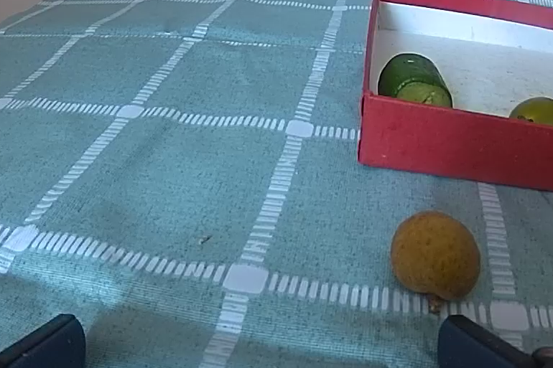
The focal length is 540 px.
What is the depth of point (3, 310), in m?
0.159
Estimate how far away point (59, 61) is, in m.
0.330
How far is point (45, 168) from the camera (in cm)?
22.8
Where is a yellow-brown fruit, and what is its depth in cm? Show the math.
Location: (434, 249)
Edges: (426, 294), (446, 215)
Size in pixels = √((446 - 426)² + (294 - 215)²) = 81 px
Physical size ≈ 2.5 cm
Depth = focal length · physical size / size in pixels = 540 · 2.5 / 81 = 16.7 cm
